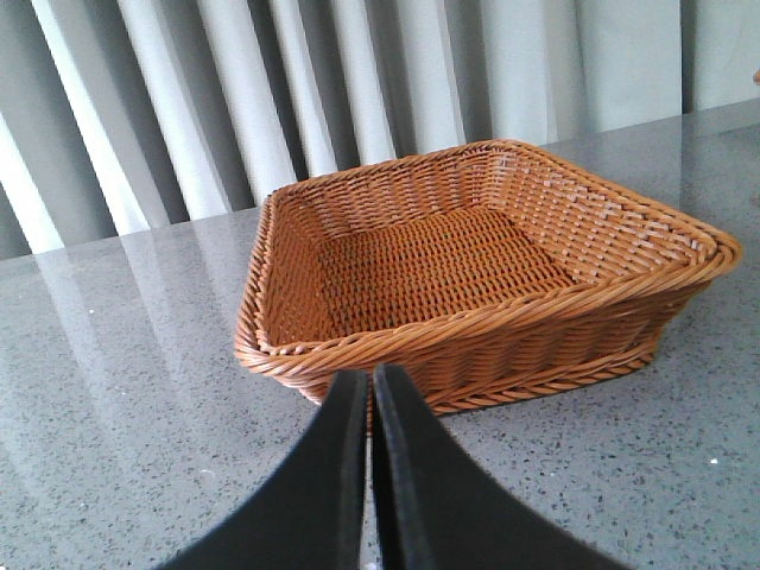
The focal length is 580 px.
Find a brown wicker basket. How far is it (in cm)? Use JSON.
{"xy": [489, 267], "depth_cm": 43.5}
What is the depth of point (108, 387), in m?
0.401
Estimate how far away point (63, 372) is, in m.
0.435
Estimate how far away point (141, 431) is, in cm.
34.5
